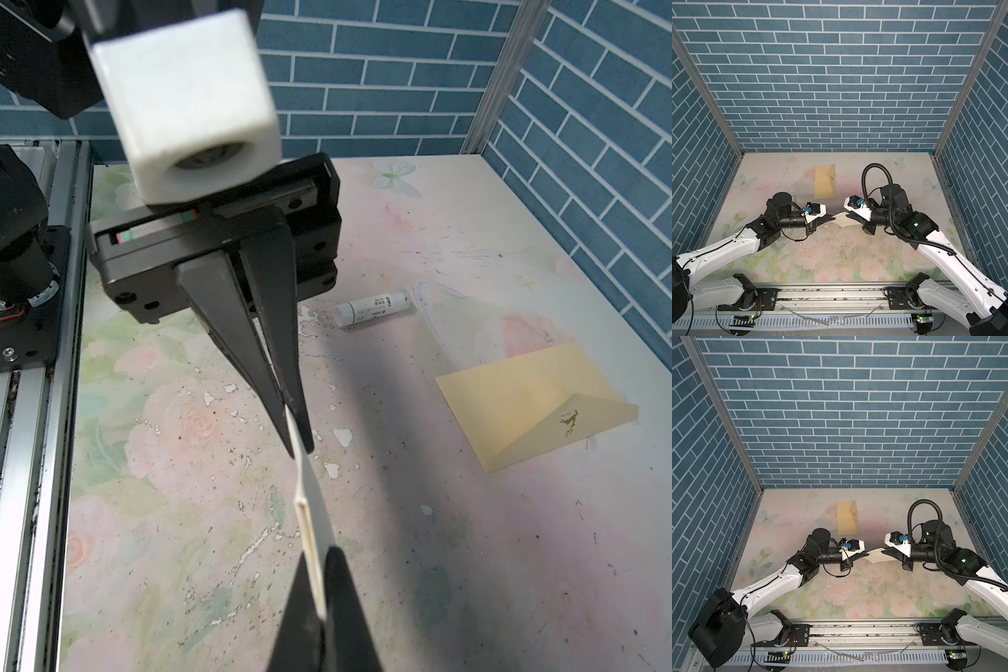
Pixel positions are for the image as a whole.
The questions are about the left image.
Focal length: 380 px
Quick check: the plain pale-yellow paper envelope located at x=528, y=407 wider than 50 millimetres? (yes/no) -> Yes
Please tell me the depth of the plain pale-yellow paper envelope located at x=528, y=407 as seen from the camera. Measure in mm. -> 439 millimetres
